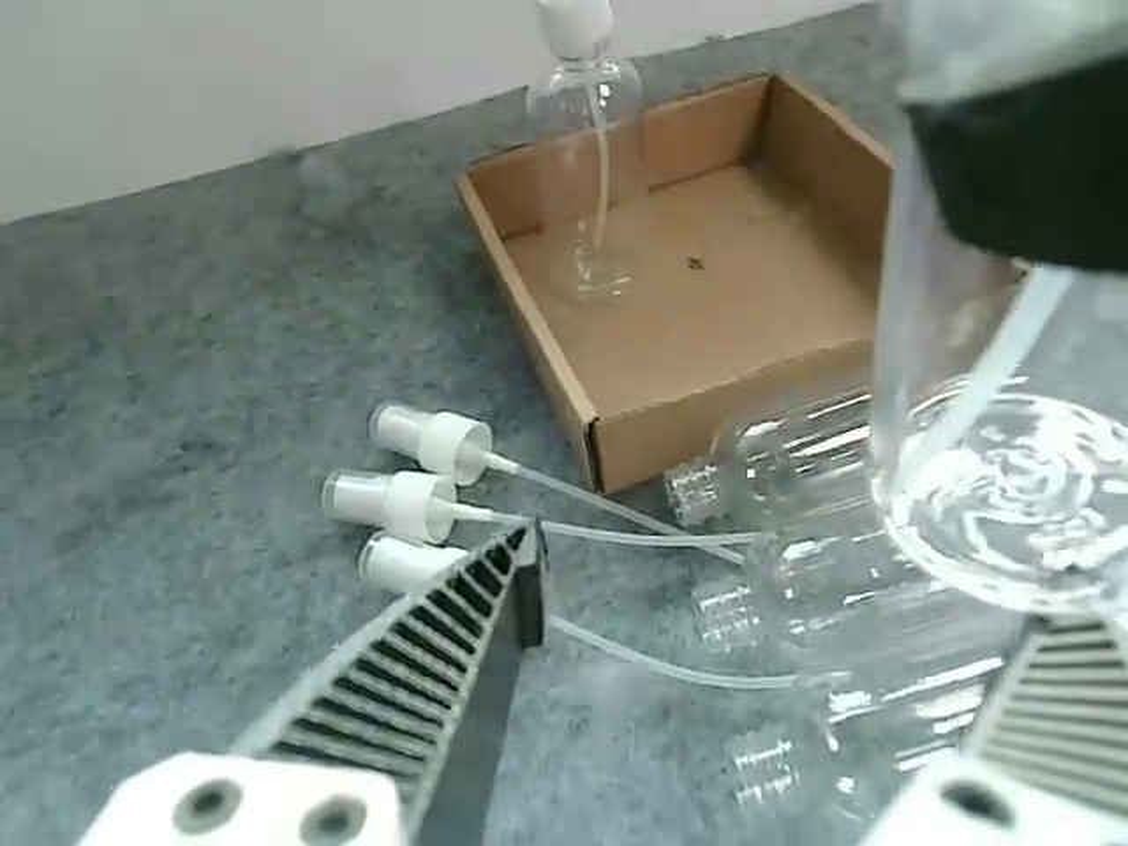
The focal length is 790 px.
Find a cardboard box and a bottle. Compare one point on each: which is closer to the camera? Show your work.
Cardboard box: pixel (749, 304), depth ≈ 32.1 cm
Bottle: pixel (586, 106), depth ≈ 27.3 cm
Compare the depths: 27.3 < 32.1
Closer: bottle
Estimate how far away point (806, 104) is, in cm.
34.4
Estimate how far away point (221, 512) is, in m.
0.286
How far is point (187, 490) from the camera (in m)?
0.293
